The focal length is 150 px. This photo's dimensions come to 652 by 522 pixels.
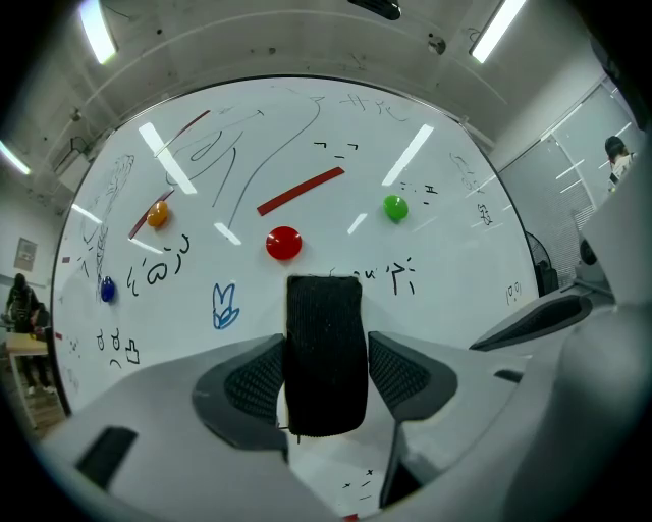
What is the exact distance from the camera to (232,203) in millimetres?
132

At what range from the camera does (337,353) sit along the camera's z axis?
0.080 metres

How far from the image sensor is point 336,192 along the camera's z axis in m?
0.154

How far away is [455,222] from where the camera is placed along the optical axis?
17.9 centimetres

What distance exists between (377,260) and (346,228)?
42 millimetres

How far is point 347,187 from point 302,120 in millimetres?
144

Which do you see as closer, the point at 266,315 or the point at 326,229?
the point at 266,315

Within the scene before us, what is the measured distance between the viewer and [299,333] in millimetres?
84

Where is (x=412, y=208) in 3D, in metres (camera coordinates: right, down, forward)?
(0.102, -0.063, 0.168)

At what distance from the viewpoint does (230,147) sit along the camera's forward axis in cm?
15.0

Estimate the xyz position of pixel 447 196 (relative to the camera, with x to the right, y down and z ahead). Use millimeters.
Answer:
(185, -99, 191)

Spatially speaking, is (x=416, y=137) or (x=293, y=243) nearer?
(x=293, y=243)

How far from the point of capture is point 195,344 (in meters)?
0.096

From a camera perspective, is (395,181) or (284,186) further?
(395,181)

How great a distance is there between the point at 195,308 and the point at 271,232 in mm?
94

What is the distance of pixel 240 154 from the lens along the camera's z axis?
149mm

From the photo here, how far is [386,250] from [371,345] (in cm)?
9.2
